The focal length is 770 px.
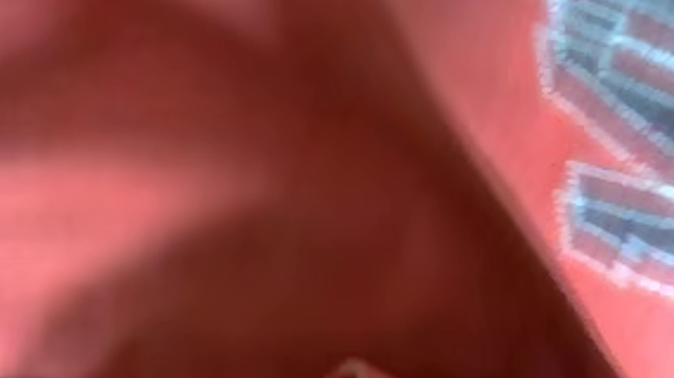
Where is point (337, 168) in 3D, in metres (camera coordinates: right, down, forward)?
(0.000, -0.003, 0.125)

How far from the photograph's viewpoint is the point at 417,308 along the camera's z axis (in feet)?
0.453

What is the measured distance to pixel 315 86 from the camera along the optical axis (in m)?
0.116

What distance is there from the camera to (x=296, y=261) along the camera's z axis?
134 mm

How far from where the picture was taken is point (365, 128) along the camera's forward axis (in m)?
0.120

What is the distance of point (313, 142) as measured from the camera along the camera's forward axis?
0.401 ft

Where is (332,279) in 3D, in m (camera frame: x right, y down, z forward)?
(-0.001, 0.016, 0.136)

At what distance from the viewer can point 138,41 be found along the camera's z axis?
11.3 centimetres

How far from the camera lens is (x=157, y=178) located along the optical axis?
4.90 inches

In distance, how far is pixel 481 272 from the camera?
0.441 ft

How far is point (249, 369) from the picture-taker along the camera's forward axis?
14.1 centimetres

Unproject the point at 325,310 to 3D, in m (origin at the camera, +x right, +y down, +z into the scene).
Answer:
(-0.002, 0.022, 0.138)
